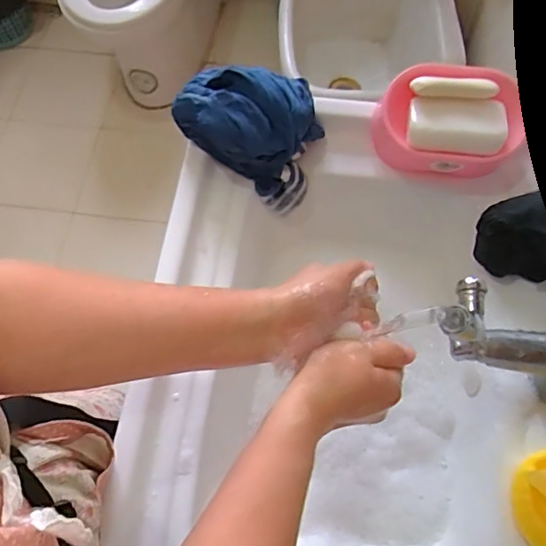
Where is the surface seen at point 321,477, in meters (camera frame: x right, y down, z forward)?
(0.052, 0.220, 0.542)

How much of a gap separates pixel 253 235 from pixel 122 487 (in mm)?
316

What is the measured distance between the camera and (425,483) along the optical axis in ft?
1.789

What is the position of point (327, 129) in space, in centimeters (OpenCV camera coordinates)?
(6.5, -17.2, 60.5)

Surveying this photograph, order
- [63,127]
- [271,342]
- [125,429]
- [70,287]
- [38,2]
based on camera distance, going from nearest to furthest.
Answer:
[70,287]
[271,342]
[125,429]
[63,127]
[38,2]

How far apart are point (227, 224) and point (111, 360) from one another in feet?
0.889

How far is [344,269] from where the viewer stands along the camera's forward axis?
40.9 cm

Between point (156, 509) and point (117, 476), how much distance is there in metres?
0.047

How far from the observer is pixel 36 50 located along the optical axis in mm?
1753

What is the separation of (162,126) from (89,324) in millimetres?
1428

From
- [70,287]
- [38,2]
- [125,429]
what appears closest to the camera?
[70,287]

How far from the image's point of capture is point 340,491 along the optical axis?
540 mm

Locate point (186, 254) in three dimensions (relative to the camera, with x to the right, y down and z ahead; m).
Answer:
(-0.094, -0.020, 0.550)

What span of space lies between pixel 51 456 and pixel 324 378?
22.2 centimetres

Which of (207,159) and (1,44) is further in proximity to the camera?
(1,44)

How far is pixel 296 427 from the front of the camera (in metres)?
0.346

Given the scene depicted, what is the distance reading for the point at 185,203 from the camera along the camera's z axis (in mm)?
564

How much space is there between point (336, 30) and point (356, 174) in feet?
2.929

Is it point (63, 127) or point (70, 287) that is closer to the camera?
point (70, 287)

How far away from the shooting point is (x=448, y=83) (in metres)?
0.540

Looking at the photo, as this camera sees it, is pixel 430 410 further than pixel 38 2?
No

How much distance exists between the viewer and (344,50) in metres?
1.358

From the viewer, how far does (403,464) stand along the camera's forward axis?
21.75 inches
